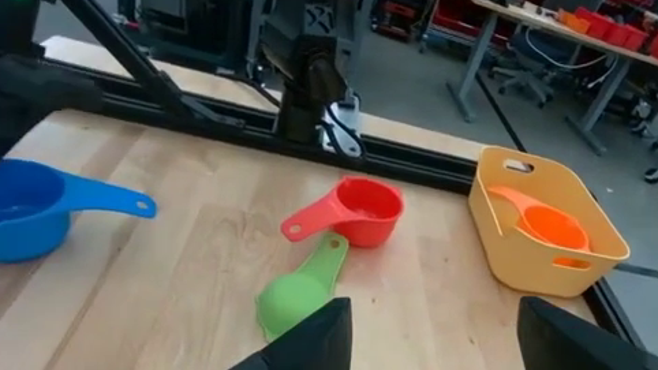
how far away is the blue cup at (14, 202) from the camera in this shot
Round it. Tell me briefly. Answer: The z-distance from the camera to the blue cup at (14, 202) is 36 cm.
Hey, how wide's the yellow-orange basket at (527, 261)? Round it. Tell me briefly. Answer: The yellow-orange basket at (527, 261) is roughly 22 cm across.
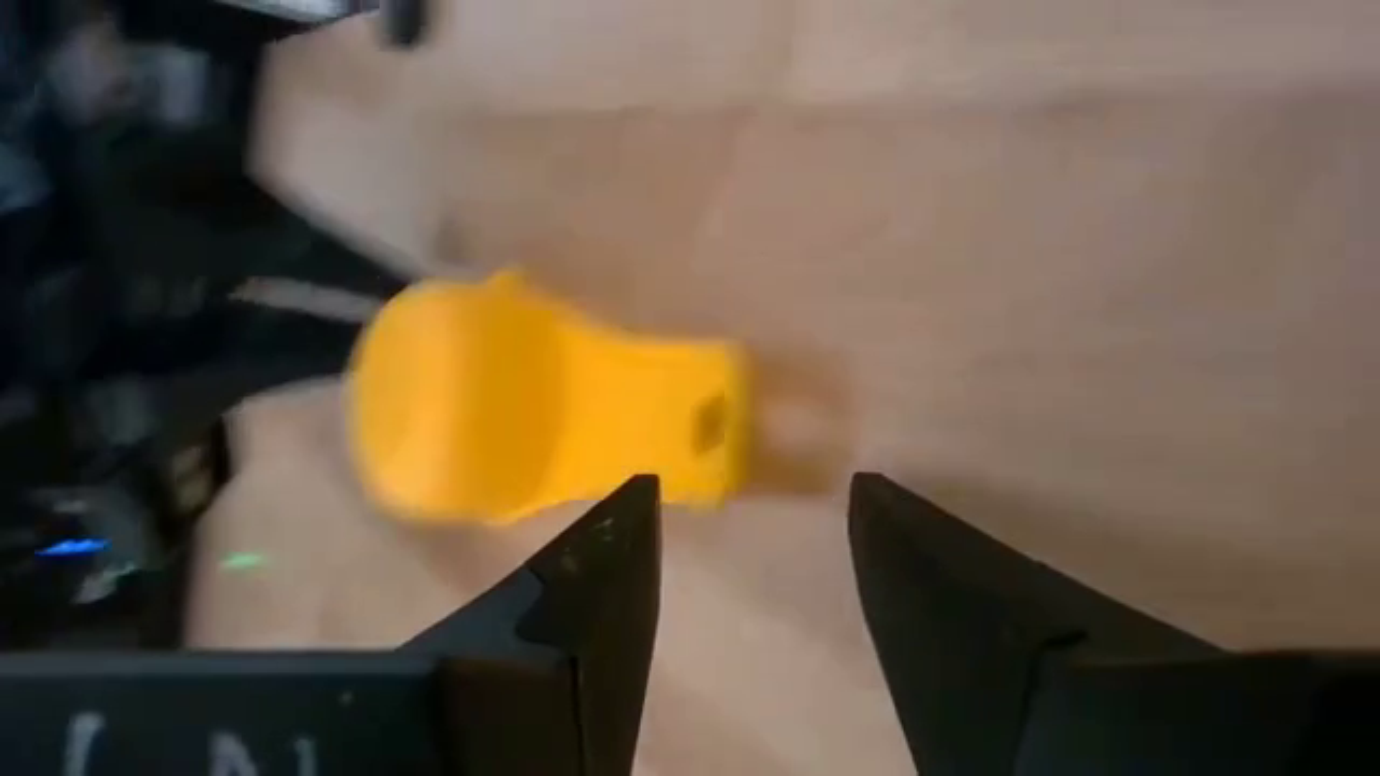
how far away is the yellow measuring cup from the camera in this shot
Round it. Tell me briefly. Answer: The z-distance from the camera to the yellow measuring cup is 16 cm.
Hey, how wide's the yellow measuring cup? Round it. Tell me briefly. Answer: The yellow measuring cup is roughly 5 cm across.
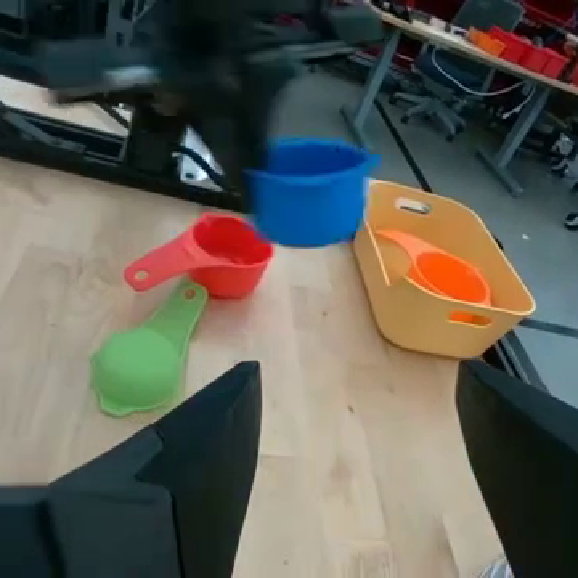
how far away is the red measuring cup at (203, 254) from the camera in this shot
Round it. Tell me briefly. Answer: The z-distance from the camera to the red measuring cup at (203, 254) is 43 cm.
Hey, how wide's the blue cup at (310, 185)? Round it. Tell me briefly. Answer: The blue cup at (310, 185) is roughly 6 cm across.
